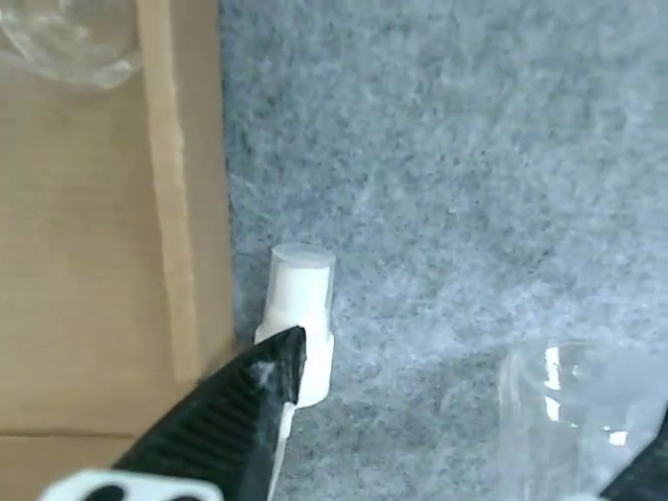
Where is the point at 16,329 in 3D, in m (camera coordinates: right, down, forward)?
(-0.098, 0.023, 0.140)

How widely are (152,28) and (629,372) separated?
150mm

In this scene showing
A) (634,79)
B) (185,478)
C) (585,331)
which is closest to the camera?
(185,478)

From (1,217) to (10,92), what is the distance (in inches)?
1.34

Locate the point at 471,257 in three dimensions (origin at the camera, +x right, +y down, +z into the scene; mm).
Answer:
(34, 2, 129)

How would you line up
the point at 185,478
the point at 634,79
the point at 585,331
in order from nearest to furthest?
the point at 185,478
the point at 634,79
the point at 585,331

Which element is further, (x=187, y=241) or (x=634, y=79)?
(x=634, y=79)

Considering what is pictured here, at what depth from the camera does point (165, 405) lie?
5.79 inches

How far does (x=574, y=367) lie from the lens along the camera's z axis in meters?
0.14

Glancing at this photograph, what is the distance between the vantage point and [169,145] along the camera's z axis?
8.2 centimetres

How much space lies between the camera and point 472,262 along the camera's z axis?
130 millimetres

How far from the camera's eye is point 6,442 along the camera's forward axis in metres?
0.15

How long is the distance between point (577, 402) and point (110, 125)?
0.15m

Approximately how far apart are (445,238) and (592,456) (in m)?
0.09

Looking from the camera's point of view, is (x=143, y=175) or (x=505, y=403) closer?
(x=143, y=175)

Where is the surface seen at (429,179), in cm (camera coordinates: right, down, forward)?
(2.2, -1.9, 12.2)

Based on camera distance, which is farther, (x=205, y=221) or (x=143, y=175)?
(x=143, y=175)

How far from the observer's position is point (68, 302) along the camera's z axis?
0.448 feet

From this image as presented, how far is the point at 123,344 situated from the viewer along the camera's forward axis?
0.461ft

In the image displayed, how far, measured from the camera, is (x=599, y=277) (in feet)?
0.43

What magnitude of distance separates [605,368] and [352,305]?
78 mm

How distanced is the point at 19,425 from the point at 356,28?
0.516 feet

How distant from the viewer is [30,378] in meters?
0.14
